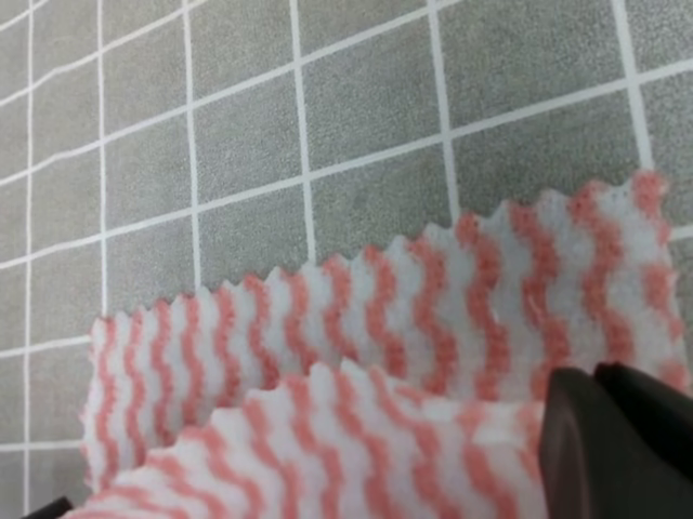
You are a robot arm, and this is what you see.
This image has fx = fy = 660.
Compute the depth of the spot at (x=386, y=53) in camera coordinates. I need it in meters. Answer in a sentence.
Answer:
In camera coordinates, the spot at (x=386, y=53) has a depth of 0.198 m.
dist the spot at (x=386, y=53) to the spot at (x=327, y=177)? I need it in meters. Answer in a sentence.
Answer:
The vector from the spot at (x=386, y=53) to the spot at (x=327, y=177) has a length of 0.041 m.
Give an estimate of the distance between the spot at (x=30, y=363) and the spot at (x=61, y=41). I need it in meters. Answer in a sentence.
Answer:
The spot at (x=30, y=363) and the spot at (x=61, y=41) sit about 0.140 m from each other.
Checking: how far is the spot at (x=30, y=363) from my camera right now? I need it in meters. Answer in a sentence.
Answer:
Relative to the camera, the spot at (x=30, y=363) sits at a depth of 0.274 m.
Along the viewing direction, how far away is the spot at (x=582, y=94)? I need it in meters. Answer in a sentence.
Answer:
The spot at (x=582, y=94) sits 0.166 m from the camera.
